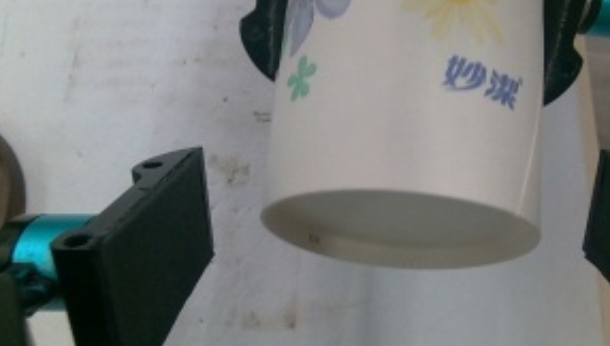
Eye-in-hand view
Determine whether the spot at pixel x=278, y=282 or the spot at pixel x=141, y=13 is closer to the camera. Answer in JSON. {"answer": "spot at pixel x=278, y=282"}
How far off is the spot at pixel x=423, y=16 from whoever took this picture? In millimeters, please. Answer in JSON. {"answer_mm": 79}
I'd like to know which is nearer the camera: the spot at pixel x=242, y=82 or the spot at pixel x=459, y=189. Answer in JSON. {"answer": "spot at pixel x=459, y=189"}
